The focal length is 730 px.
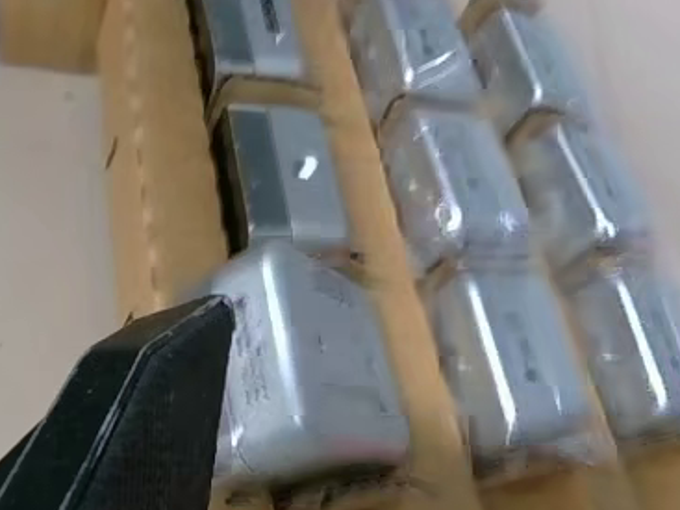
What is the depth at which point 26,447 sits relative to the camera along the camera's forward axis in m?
0.067

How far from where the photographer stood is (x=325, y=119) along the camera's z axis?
18.9cm

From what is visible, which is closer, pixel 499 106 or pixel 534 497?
pixel 534 497

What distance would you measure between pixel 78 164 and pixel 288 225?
77mm

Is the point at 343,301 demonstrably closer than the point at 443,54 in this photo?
Yes

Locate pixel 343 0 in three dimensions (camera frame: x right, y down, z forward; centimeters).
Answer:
(0.1, -7.6, 21.9)

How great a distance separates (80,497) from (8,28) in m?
0.175

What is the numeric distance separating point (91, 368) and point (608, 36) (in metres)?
0.325

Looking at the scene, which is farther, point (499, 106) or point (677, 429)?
point (499, 106)

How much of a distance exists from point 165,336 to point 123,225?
10.6 cm

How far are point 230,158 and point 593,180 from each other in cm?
10.4

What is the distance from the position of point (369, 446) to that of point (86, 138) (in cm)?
12.9

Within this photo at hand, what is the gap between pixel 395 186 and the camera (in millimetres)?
188

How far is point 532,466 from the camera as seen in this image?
15.3cm

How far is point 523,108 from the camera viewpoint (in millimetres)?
219

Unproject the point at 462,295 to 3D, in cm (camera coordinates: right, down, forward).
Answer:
(2.8, 0.9, 16.9)

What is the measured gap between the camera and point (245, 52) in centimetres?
18.3

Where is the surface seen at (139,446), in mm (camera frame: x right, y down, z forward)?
(-19, 18, 71)

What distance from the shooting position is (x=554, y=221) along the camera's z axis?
202 mm

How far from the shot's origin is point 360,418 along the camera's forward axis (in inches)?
5.17

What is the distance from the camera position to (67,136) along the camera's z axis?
209 millimetres
